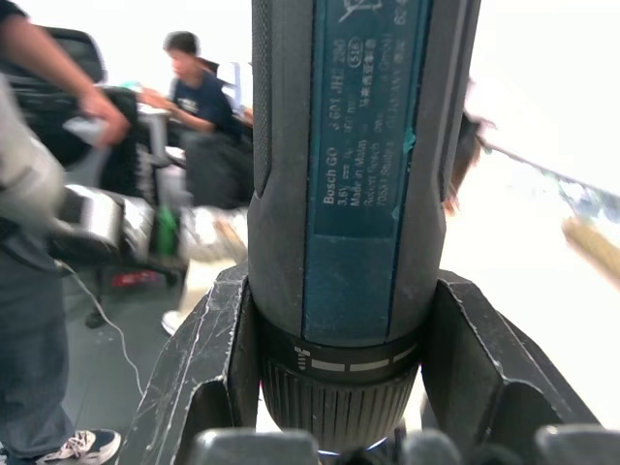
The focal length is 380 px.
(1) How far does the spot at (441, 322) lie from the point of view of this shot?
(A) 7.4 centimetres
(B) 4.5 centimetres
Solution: A
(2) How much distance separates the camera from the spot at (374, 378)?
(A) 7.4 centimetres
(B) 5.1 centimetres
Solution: A
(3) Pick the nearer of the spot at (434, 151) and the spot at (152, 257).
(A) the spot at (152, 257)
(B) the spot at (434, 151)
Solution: B
